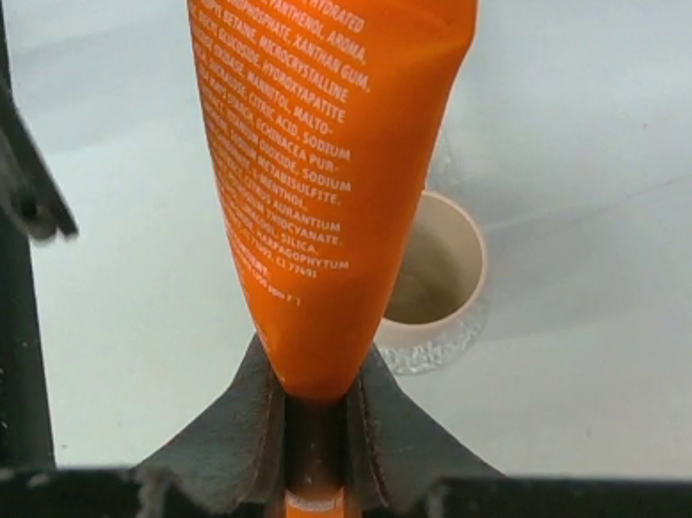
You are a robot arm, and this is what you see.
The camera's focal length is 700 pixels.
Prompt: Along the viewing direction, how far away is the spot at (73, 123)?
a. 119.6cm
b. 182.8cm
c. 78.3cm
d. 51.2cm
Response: d

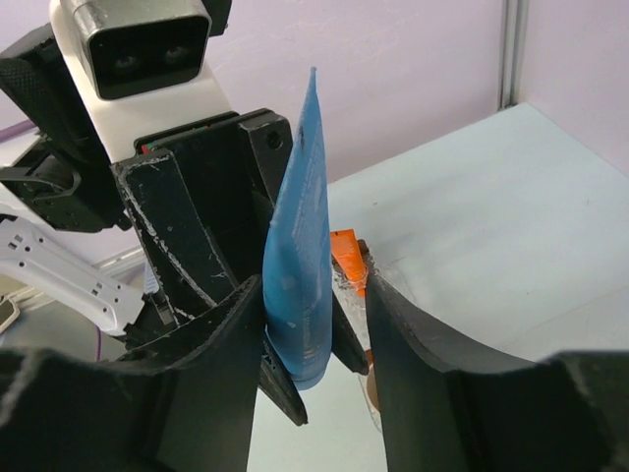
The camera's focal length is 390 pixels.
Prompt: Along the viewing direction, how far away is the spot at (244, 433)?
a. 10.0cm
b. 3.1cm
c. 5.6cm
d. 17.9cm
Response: a

